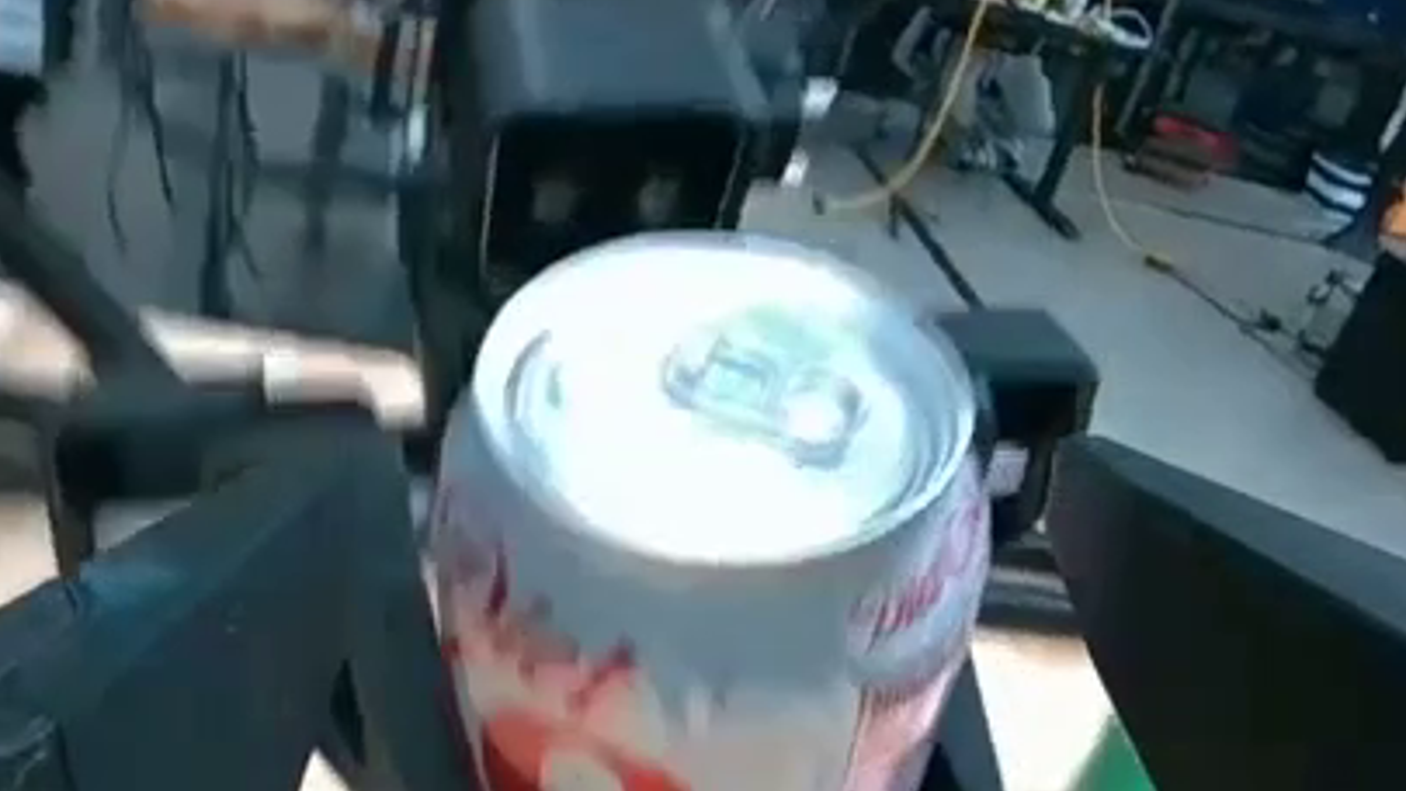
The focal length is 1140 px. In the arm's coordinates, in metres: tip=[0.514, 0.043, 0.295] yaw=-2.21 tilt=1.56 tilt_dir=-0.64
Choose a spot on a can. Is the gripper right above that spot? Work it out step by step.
Can: at (706, 594)
Going straight down, the gripper lands at: (731, 517)
Offset right in the image ≈ -0.001 m
Offset up in the image ≈ -0.006 m
Image right, in the arm's axes = (cos(yaw), sin(yaw)) = (cos(-2.21), sin(-2.21)) = (-0.597, -0.803)
Image up, in the arm's axes = (-sin(yaw), cos(yaw)) = (0.803, -0.597)
Move = offset right · image right + offset up · image up = -0.001 · (-0.597, -0.803) + (-0.006) · (0.803, -0.597) = (-0.004, 0.004) m
Target = tip + move = (0.514, 0.043) + (-0.004, 0.004) = (0.510, 0.047) m
Length of the move = √((-0.004)² + 0.004²) = 0.006 m
Lined up (within 0.02 m)? 0.006 < 0.02, so yes
